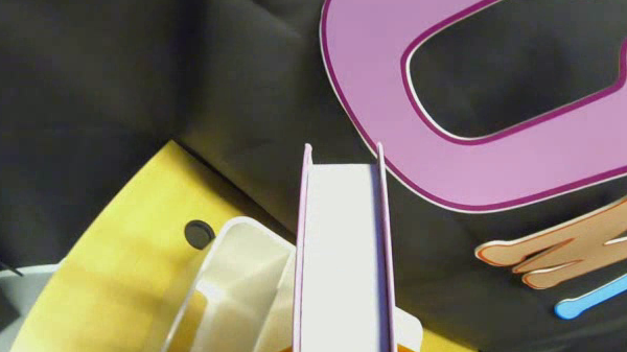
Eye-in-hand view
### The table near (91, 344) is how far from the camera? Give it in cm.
32.0 centimeters

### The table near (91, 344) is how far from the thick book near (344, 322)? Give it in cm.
42.6 centimeters

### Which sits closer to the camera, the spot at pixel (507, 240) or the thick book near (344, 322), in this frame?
the thick book near (344, 322)

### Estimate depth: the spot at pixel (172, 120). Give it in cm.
48.2 centimeters

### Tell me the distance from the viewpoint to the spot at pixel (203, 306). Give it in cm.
47.6 centimeters

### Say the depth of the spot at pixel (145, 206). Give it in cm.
50.2 centimeters

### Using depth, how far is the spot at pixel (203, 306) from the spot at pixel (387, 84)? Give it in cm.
45.1 centimeters

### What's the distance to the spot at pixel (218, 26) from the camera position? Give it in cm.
32.6 centimeters

